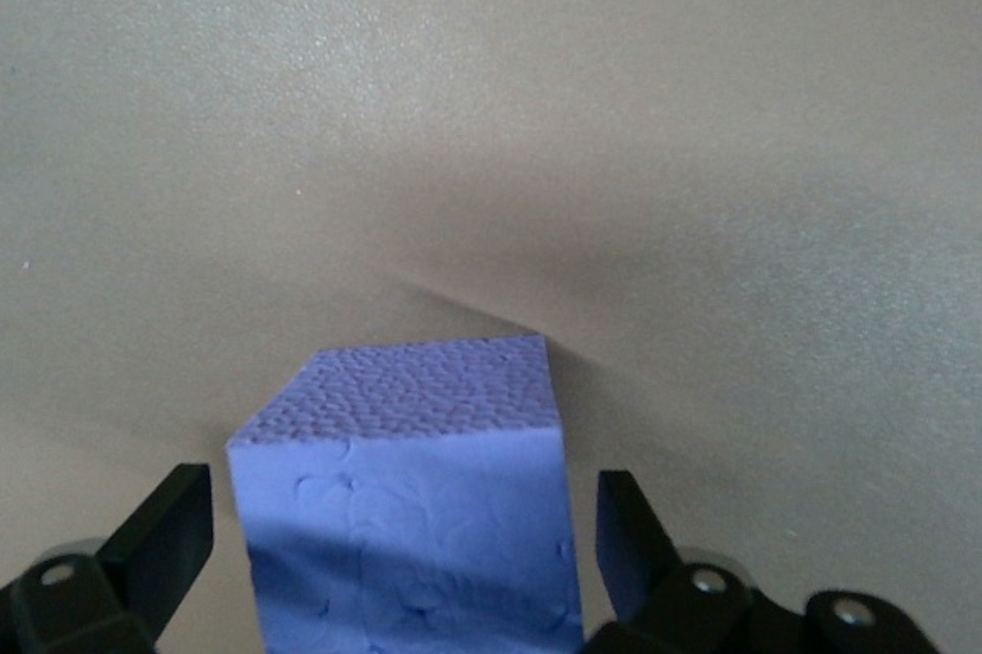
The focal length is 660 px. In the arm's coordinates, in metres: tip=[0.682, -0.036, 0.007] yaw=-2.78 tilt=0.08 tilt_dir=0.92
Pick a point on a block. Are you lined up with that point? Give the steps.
Block: pixel (409, 502)
Where the gripper would land: (405, 503)
Gap right in the picture ≈ 0.008 m
Gap up in the picture ≈ 0.025 m
Picture right, in the arm's axes = (cos(yaw), sin(yaw)) = (cos(-2.78), sin(-2.78)) = (-0.935, -0.354)
Picture up, in the arm's axes = (-sin(yaw), cos(yaw)) = (0.354, -0.935)
Move = gap right × picture right + gap up × picture up = 0.008 × (-0.935, -0.354) + 0.025 × (0.354, -0.935) = (0.001, -0.026) m
Target = tip + move = (0.682, -0.036) + (0.001, -0.026) = (0.683, -0.062) m
Distance to move = √(0.001² + (-0.026)²) = 0.026 m
Lined up (within 0.02 m)? 0.026 ≥ 0.02, so no
